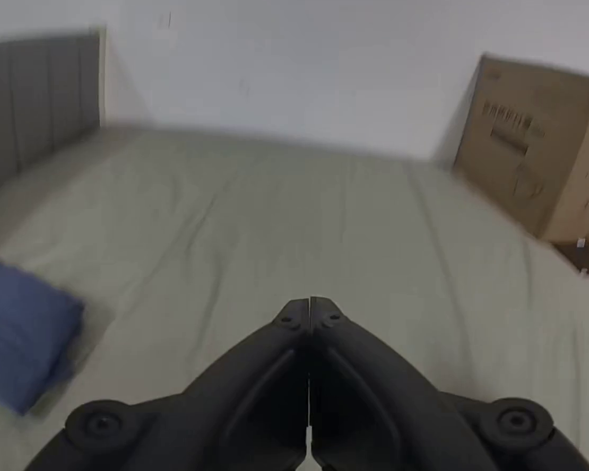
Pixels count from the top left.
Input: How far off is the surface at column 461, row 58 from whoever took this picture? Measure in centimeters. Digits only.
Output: 93.6
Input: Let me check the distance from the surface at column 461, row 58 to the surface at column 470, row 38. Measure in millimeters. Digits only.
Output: 98
